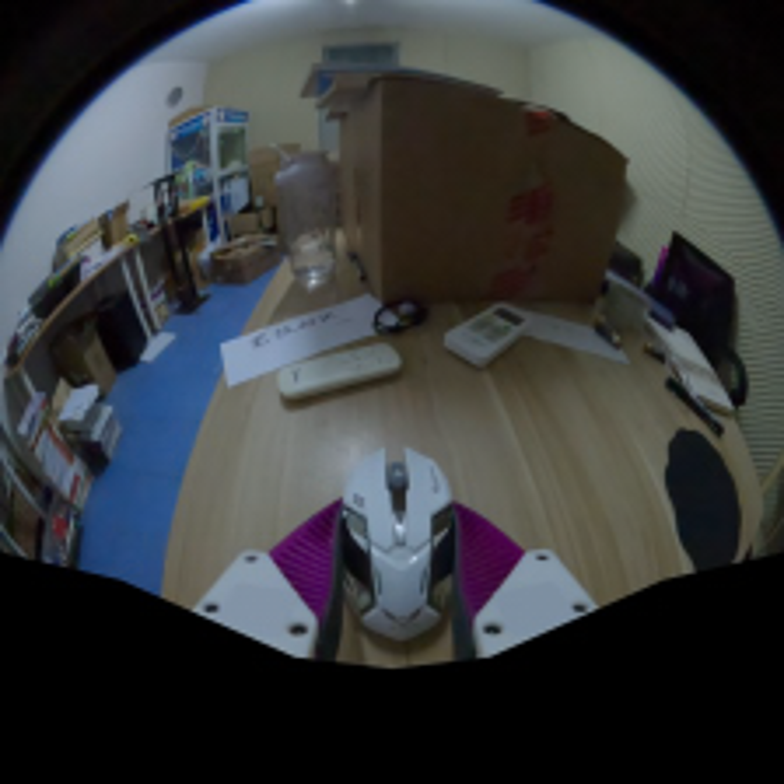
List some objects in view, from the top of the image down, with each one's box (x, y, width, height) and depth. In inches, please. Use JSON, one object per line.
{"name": "cardboard box", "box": [318, 74, 308, 227], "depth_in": 11.6}
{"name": "cardboard box", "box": [248, 144, 53, 62], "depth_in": 86.7}
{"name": "clear plastic bottle", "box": [276, 150, 60, 140], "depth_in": 13.1}
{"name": "cardboard box", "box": [228, 210, 34, 28], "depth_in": 91.4}
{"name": "cardboard box", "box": [210, 234, 70, 50], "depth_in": 81.3}
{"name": "white paper sheet", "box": [220, 294, 162, 94], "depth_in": 12.9}
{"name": "white calculator", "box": [444, 304, 84, 64], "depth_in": 12.7}
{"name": "white paper sheet", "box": [525, 312, 105, 52], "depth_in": 15.0}
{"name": "white power strip", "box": [276, 343, 126, 56], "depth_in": 11.3}

